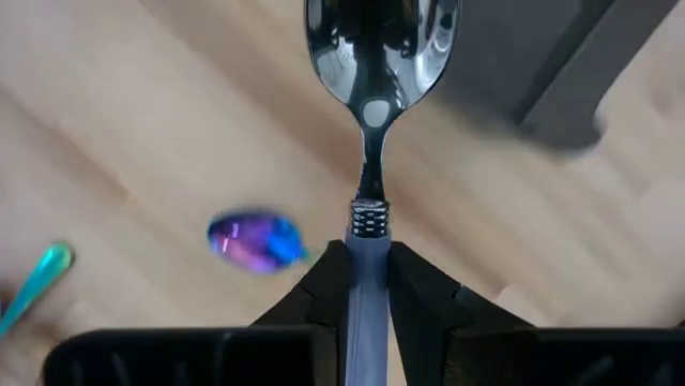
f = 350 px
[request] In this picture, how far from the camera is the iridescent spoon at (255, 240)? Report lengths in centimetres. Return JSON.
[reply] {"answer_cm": 23.5}
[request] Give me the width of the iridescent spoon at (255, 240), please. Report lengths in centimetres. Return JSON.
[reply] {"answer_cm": 4.3}
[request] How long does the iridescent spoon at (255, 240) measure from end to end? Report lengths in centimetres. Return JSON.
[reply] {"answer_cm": 6.4}
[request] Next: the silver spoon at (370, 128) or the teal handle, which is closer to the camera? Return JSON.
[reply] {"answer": "silver spoon"}
